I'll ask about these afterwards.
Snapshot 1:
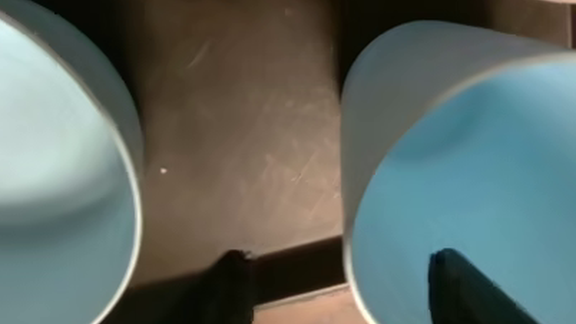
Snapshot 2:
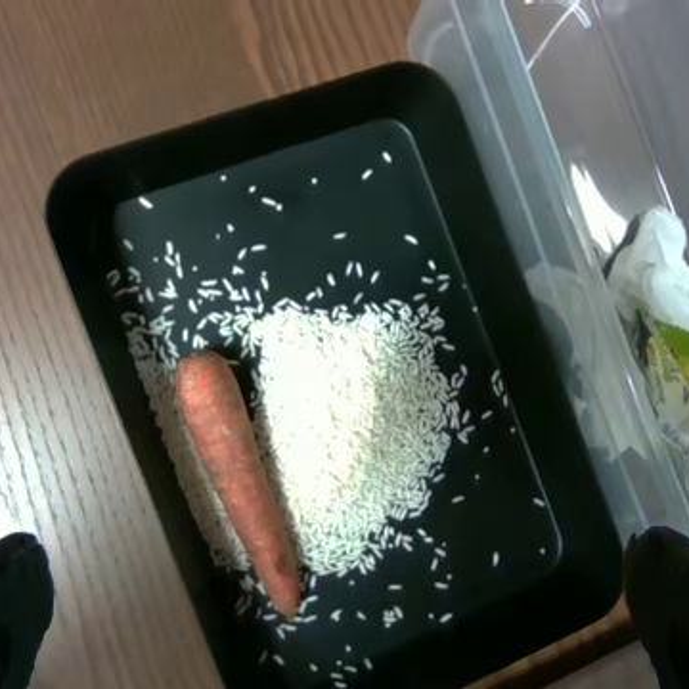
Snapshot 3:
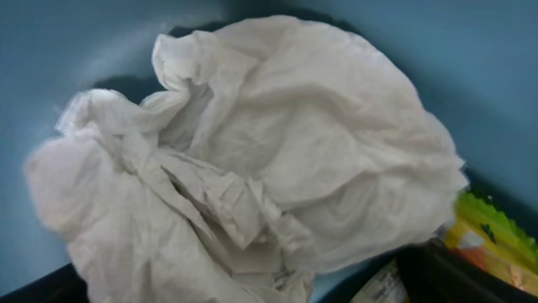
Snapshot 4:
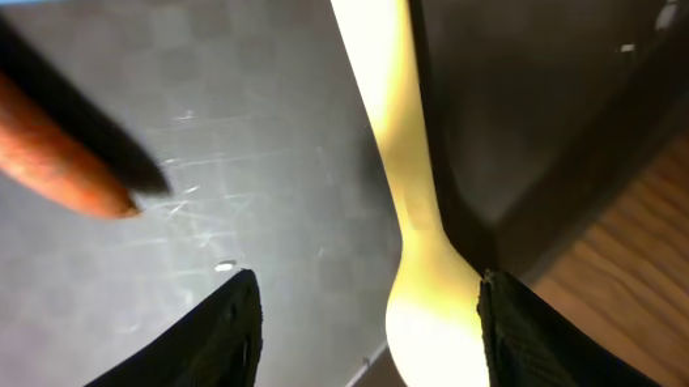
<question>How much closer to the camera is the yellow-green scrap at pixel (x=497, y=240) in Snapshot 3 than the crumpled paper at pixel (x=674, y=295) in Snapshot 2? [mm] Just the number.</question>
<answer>206</answer>
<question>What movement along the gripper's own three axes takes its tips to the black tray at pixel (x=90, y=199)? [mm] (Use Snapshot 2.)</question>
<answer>111 left, 7 up, 212 forward</answer>
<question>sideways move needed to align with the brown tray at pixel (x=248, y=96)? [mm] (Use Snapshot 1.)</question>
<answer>30 left</answer>
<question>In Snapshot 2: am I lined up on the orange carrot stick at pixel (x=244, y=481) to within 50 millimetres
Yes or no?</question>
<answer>no</answer>
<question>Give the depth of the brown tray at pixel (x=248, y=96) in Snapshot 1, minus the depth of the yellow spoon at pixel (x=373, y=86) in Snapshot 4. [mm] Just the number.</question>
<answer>42</answer>
